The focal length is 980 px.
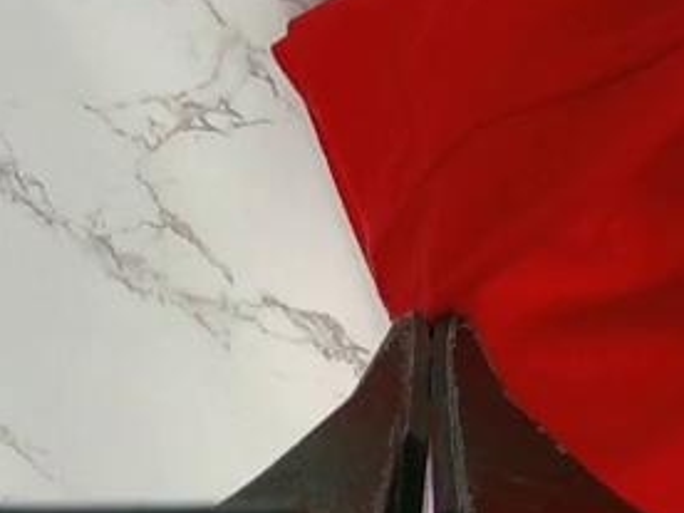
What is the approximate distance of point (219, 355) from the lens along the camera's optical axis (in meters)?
0.27

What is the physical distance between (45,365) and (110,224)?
0.05 metres

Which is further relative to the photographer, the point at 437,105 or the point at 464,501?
the point at 437,105

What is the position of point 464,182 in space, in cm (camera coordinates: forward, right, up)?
(22.4, 2.9, 1.7)

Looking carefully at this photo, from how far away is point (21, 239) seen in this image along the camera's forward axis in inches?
11.05

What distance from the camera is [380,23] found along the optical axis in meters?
0.22

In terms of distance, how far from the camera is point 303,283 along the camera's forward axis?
25.6cm

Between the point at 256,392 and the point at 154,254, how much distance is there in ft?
0.15

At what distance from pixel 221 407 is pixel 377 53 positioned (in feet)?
0.38

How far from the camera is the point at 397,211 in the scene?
0.775ft

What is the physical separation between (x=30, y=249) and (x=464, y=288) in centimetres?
12.7

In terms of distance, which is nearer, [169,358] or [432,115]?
[432,115]

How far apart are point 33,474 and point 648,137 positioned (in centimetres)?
21.6

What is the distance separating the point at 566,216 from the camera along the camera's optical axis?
8.44 inches

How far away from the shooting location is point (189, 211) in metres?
0.26

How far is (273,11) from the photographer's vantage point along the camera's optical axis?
9.04 inches

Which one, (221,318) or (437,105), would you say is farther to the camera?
(221,318)

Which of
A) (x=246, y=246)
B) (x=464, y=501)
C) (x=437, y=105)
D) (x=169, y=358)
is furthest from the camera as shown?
(x=169, y=358)

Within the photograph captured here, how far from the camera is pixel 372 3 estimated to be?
21.7 centimetres

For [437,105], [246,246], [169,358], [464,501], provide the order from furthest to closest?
[169,358] → [246,246] → [437,105] → [464,501]

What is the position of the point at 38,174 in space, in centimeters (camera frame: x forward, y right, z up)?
(27.0, -8.1, 2.2)

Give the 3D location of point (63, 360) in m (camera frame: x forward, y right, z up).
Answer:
(0.292, -0.080, -0.030)

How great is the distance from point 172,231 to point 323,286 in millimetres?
43
